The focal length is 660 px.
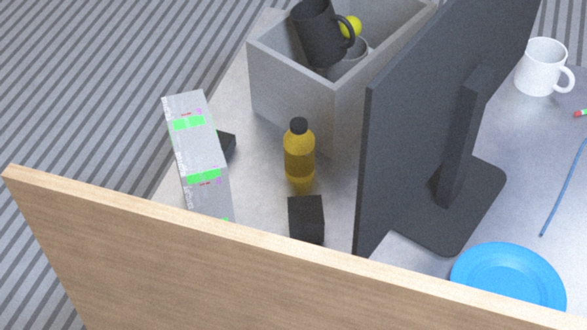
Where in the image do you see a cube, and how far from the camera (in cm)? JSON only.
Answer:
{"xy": [306, 218], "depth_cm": 104.7}

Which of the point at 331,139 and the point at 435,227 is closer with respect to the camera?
the point at 435,227

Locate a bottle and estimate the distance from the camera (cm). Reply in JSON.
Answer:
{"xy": [299, 151], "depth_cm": 110.1}

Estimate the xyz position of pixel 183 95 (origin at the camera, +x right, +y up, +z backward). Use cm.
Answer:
(-16.4, 10.3, -99.1)

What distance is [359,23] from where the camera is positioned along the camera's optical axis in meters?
1.232

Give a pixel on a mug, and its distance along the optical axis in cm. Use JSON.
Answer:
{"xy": [540, 73], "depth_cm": 125.1}

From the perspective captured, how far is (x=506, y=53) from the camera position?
106.8 centimetres

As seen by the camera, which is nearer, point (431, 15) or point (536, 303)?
point (536, 303)

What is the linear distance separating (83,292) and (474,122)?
61.7cm

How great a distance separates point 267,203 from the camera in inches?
44.79

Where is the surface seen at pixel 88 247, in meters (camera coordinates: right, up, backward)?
(-0.257, -0.103, -0.829)

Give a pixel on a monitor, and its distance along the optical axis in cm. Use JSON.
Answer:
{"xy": [436, 126], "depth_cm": 90.7}

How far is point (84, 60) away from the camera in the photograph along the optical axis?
2.548 meters

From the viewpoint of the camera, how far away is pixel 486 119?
1257 millimetres

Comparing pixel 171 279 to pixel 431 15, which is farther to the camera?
pixel 431 15

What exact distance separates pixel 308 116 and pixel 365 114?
50.0 cm

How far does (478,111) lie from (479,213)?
8.55 inches

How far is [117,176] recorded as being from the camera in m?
2.169

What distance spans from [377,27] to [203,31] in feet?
4.719

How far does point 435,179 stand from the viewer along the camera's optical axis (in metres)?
1.152

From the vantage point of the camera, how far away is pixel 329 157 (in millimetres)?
1200
